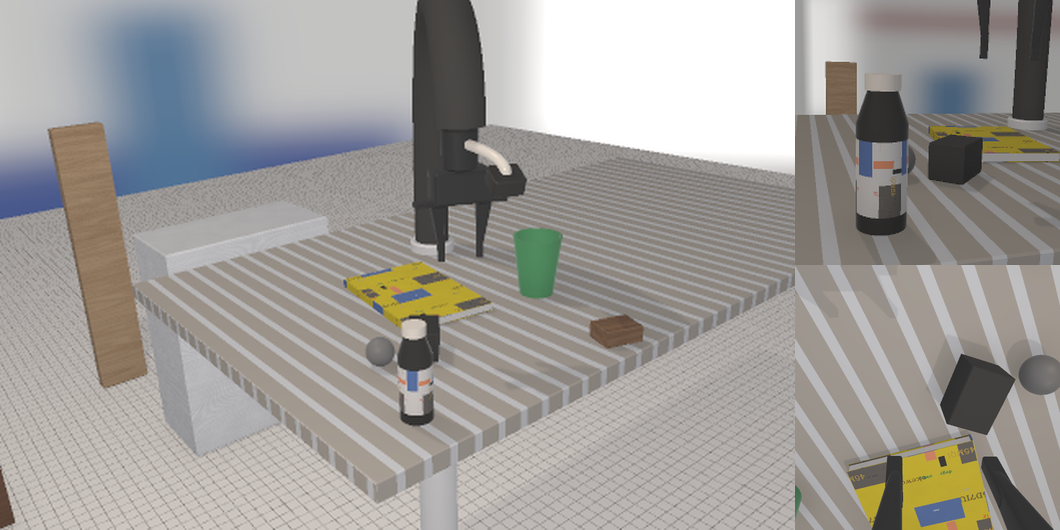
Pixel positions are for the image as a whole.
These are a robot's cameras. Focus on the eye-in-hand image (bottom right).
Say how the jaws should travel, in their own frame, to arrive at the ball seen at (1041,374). 11.5 centimeters to the right, 1.7 centimeters up, 10.8 centimeters forward
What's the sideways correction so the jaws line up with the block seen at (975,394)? 4.9 centimeters to the right
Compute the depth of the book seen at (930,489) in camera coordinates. 33.0 centimeters
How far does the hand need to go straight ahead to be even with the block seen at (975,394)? 10.0 centimeters
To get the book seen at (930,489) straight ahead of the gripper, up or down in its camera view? down
